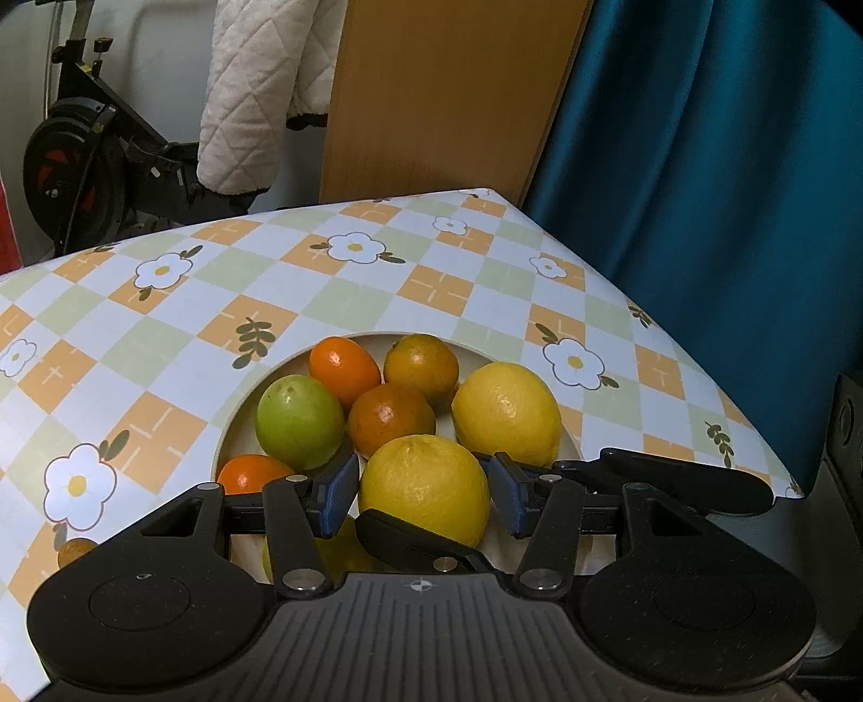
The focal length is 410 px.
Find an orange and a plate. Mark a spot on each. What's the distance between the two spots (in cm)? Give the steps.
Orange: pixel (388, 413), depth ≈ 18.9 cm
Plate: pixel (501, 549), depth ≈ 18.9 cm
Offset in the image plane ≈ 9.1 cm
Depth offset = 18.9 - 18.9 = 0.0 cm
Total distance = sqrt(offset in the image plane^2 + depth offset^2) = sqrt(9.1^2 + 0.0^2) = 9.1 cm
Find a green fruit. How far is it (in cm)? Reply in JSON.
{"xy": [298, 418], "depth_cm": 17.6}
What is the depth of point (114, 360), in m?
0.219
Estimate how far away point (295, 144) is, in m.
0.865
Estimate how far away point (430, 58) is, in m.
0.411
